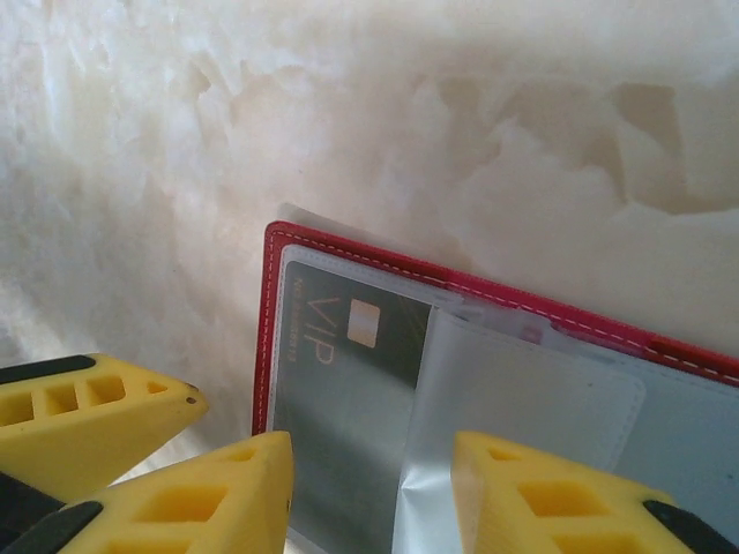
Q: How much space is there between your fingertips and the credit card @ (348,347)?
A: 32 mm, roughly.
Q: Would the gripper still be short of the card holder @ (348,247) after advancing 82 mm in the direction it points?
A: No.
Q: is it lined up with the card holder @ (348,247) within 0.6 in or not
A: No.
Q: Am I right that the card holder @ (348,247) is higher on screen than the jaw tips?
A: Yes.
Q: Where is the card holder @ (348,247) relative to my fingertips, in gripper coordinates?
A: It's 6 mm left, 27 mm up and 46 mm forward.
